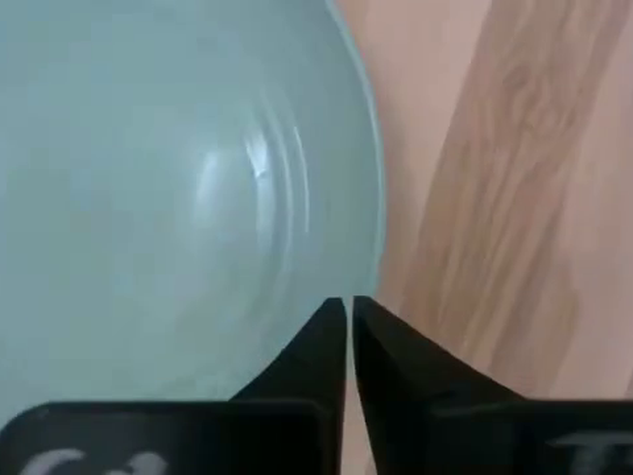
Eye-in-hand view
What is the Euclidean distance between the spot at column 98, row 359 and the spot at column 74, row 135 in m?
0.093
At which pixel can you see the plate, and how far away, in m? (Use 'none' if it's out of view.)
column 118, row 210, 0.172 m
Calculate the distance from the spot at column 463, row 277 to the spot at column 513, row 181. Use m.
0.040
